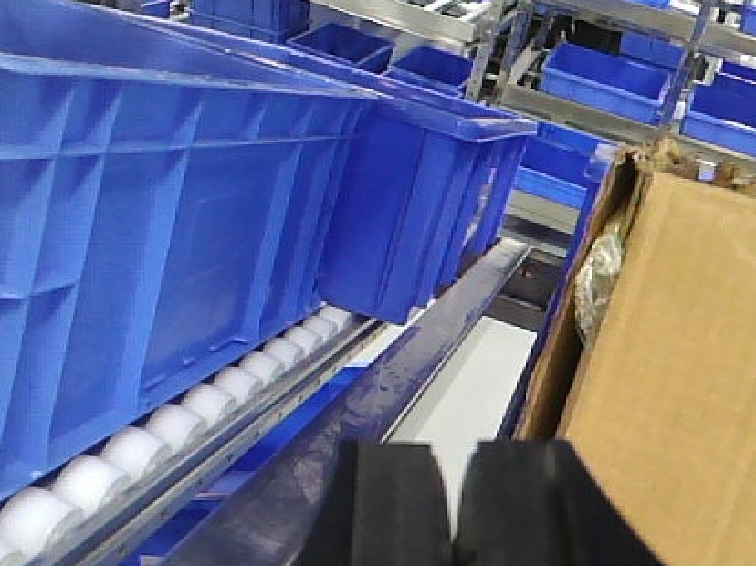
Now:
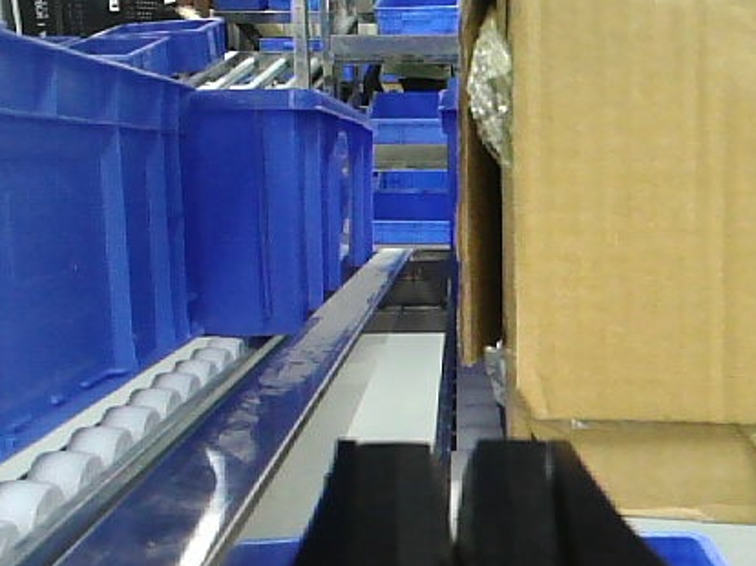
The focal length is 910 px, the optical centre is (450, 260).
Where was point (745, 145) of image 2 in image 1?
out of view
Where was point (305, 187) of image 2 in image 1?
[445, 202]
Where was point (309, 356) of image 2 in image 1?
[394, 382]
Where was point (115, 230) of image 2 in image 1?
[274, 225]
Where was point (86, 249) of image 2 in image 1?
[246, 239]
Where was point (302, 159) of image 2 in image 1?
[450, 178]
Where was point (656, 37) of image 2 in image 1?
[746, 296]
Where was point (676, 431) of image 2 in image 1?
out of view
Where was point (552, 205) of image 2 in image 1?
[613, 396]
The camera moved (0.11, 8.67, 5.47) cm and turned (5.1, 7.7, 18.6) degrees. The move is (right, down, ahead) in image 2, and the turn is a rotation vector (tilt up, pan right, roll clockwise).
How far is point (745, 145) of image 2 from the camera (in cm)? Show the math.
Same point in image 1: out of view, so can't triangulate
Depth ≈ 29.1 cm
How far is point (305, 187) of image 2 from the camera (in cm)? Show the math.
Same point in image 1: (445, 202)
Lens distortion: small
Corrected for the turn = (445, 202) rotated by (-5.1, -7.7, -18.6) degrees = (319, 306)
Disparity in y = 306 − 187 = 119 px
Pixels from centre = 306 − 260 = 46 px
Depth = (focal length × move down − pixels from centre × move ahead) ÷ disparity = (910 × 8.67 − 46 × 5.47) ÷ 119 = (7889.7 − 251.62) ÷ 119 = 7638.08 ÷ 119 = 64.2 cm
